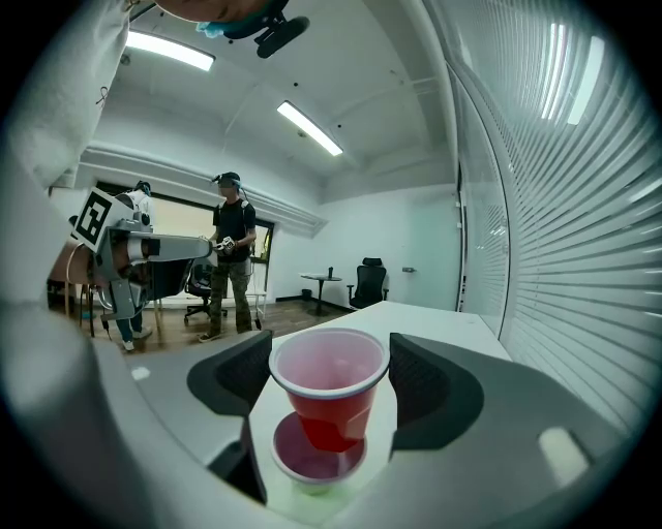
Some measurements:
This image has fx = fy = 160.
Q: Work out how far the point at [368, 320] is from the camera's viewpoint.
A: Looks like 0.646 m.
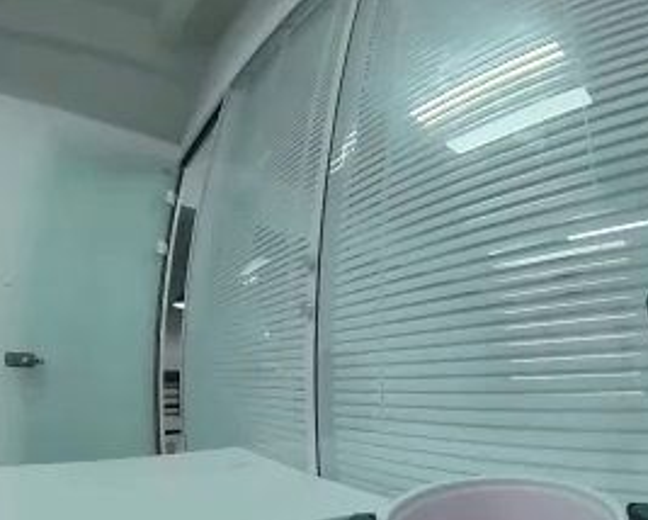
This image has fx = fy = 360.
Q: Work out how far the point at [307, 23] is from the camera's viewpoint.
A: Looks like 1.158 m.
